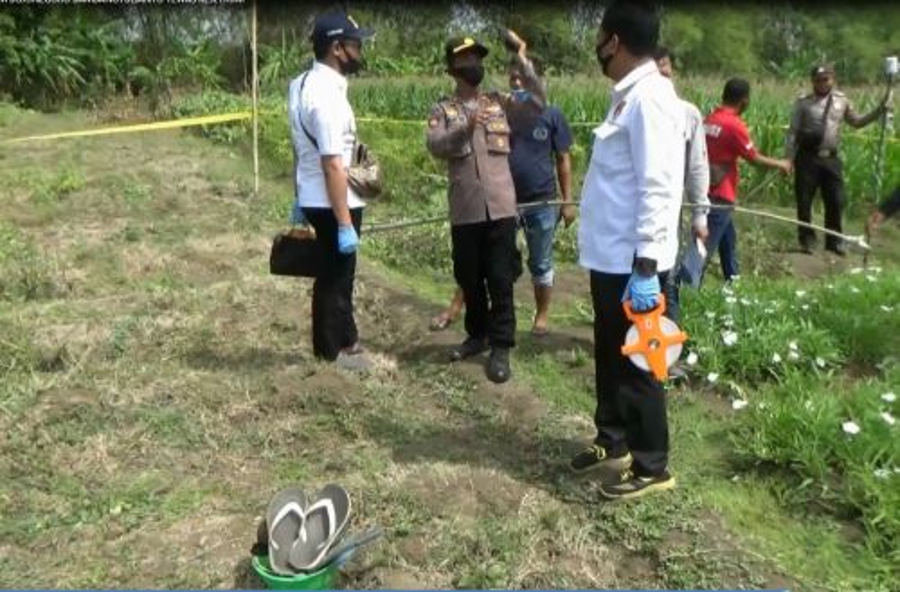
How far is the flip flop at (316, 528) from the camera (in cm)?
305.5
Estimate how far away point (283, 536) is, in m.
3.06
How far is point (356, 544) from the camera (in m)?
2.95
